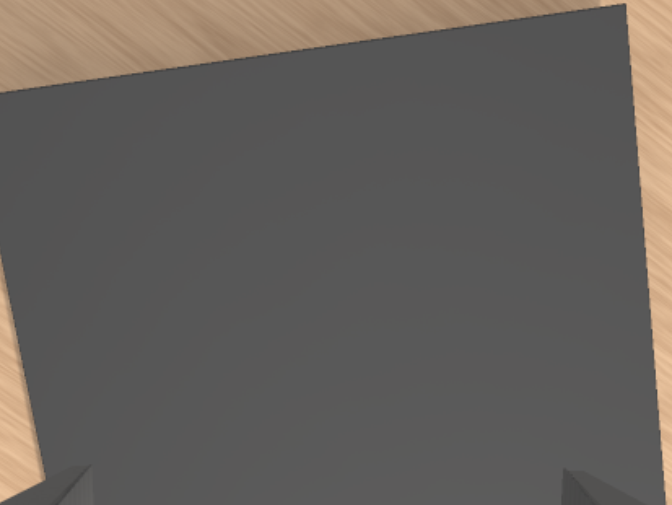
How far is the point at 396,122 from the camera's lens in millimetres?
231

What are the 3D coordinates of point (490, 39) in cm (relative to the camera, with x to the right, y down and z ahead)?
(5.3, -7.3, 22.7)

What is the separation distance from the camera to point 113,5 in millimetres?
247

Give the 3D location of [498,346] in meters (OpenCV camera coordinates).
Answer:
(0.059, 0.034, 0.241)

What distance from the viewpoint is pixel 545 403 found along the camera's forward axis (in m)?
0.244

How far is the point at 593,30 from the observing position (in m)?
0.226

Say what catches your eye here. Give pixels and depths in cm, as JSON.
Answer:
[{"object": "box", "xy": [337, 285], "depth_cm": 23.8}]

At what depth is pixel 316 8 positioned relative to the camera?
247 millimetres

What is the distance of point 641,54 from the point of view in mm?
249

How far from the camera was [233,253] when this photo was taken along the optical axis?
23.7cm

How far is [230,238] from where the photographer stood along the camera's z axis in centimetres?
23.6

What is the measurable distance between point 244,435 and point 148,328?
53 mm
